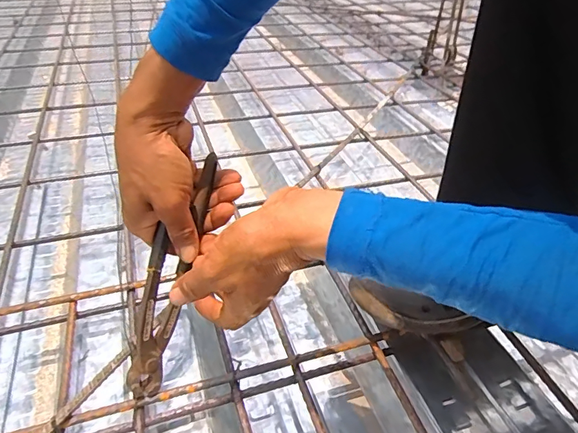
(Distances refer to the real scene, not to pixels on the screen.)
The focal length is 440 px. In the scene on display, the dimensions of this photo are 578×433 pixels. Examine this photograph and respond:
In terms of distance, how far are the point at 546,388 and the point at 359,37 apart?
4.143 ft

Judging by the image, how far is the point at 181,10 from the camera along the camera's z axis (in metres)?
0.312

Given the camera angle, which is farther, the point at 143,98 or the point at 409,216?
the point at 143,98

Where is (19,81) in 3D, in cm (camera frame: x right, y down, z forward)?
(-73.8, -36.9, 119.3)

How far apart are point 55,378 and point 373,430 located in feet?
1.179

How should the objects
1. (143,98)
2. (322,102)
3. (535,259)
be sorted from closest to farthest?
(535,259) < (143,98) < (322,102)

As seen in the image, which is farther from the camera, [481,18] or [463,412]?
[463,412]

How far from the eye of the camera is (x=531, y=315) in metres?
0.243

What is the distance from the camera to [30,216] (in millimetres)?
717

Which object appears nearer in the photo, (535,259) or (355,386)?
(535,259)

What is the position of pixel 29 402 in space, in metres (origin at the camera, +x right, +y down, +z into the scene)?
(-0.284, 0.204, 0.478)

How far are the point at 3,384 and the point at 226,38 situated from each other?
45.3 centimetres

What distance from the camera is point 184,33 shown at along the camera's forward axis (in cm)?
31.3

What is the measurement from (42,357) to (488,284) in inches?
20.05

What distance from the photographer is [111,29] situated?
1.395 m

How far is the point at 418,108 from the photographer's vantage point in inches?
38.89

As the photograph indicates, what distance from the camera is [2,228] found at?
0.705 m

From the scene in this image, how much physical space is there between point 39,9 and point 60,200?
1.225 m

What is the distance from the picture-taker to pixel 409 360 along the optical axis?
0.475 meters

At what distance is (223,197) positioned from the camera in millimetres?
391

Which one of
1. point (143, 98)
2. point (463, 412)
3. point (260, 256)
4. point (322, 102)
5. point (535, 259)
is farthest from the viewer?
point (322, 102)

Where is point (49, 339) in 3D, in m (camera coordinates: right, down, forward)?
(-0.296, 0.153, 0.541)

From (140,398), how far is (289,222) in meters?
0.232
